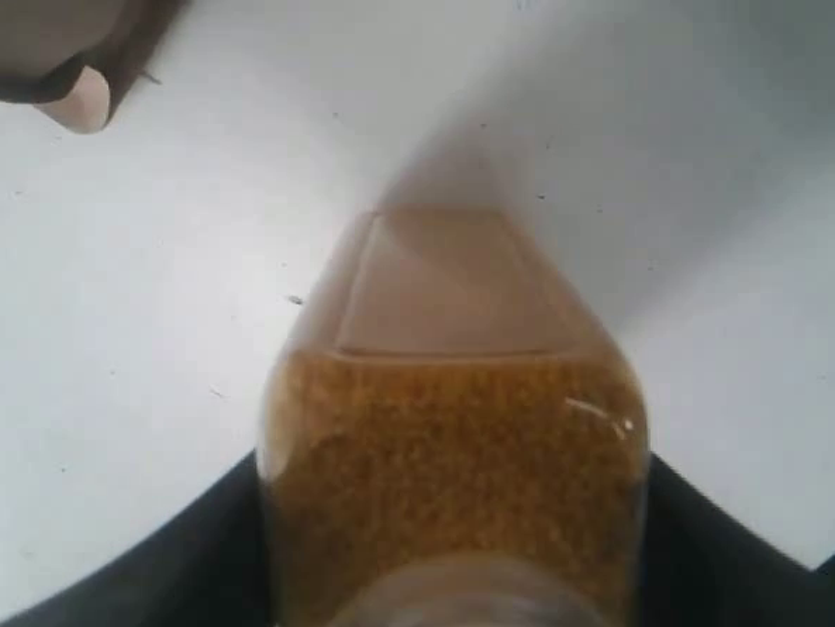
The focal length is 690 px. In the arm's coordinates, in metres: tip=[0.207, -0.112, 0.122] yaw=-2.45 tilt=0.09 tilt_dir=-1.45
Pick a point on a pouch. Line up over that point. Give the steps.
Pouch: pixel (79, 58)
Where the gripper would land: (432, 311)
Error right in the image ~ -0.083 m
Error up in the image ~ 0.074 m
Image right, in the arm's axes = (cos(yaw), sin(yaw)) = (cos(-2.45), sin(-2.45)) = (-0.770, -0.638)
Image up, in the arm's axes = (-sin(yaw), cos(yaw)) = (0.638, -0.770)
Move = error right * image right + error up * image up = -0.083 * (-0.770, -0.638) + 0.074 * (0.638, -0.770) = (0.111, -0.004) m
Goal = tip + move = (0.207, -0.112) + (0.111, -0.004) = (0.318, -0.116) m
Length of the move = sqrt(0.111**2 + (-0.004)**2) = 0.111 m
Lined up before moving (within 0.02 m)? 0.111 >= 0.02, so no
